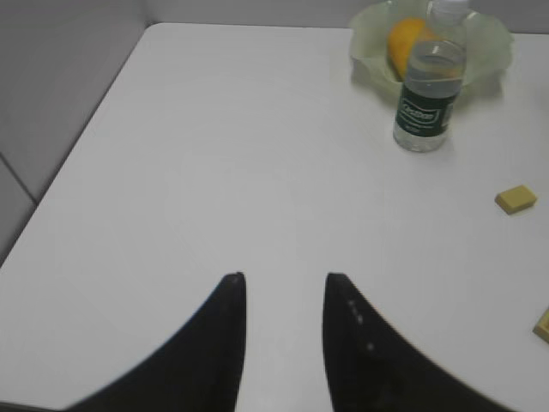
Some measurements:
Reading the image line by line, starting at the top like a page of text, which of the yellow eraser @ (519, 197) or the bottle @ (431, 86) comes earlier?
the bottle

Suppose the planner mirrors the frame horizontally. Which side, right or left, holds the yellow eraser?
left

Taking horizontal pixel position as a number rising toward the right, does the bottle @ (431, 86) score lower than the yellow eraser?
yes

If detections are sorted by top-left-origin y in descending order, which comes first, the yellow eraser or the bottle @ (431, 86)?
the yellow eraser

